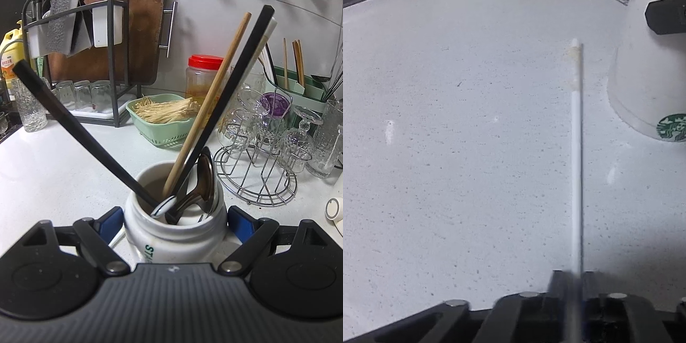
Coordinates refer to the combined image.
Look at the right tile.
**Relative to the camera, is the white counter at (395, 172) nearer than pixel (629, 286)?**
no

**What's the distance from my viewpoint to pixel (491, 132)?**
The camera is separated from pixel (491, 132) by 22.6cm.

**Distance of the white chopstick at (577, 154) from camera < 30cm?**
yes

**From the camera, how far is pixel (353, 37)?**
Pixel (353, 37) has a depth from the camera of 30.4cm.

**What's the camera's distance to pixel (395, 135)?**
The camera is separated from pixel (395, 135) by 22.8cm.

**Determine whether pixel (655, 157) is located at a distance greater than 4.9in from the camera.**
yes

